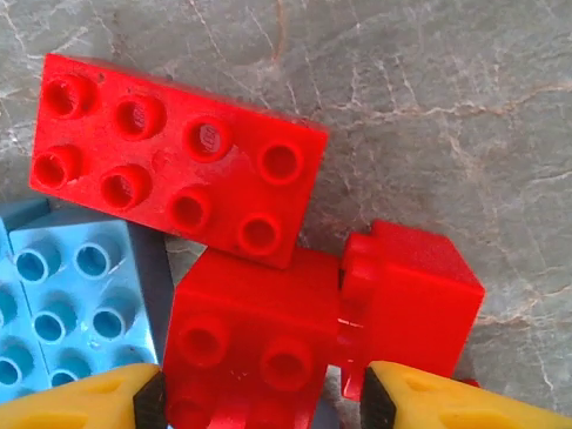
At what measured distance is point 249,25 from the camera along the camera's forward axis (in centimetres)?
10.8

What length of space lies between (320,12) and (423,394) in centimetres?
8.3

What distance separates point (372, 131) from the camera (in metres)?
0.112

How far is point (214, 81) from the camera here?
11.2 centimetres

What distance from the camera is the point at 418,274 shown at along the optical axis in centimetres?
8.7

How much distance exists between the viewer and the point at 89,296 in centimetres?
11.0

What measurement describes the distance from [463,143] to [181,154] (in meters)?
0.066

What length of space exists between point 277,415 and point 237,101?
0.069 metres

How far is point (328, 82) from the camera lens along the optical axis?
0.110 m

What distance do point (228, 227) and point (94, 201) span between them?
32mm

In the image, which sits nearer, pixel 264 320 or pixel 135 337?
pixel 264 320

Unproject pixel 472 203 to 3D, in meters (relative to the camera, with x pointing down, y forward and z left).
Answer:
(-0.003, 0.114, -0.045)

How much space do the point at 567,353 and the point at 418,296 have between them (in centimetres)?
6.2

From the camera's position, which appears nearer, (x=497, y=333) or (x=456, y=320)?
(x=456, y=320)

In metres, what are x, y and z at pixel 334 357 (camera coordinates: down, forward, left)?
(0.029, 0.094, -0.010)

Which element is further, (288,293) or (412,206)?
(412,206)

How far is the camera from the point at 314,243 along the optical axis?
0.121m

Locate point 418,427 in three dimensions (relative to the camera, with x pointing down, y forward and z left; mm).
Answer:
(30, 66, -19)

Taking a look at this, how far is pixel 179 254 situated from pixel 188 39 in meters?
0.056

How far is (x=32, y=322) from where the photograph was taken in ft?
0.357

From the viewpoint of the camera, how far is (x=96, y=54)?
11.3cm
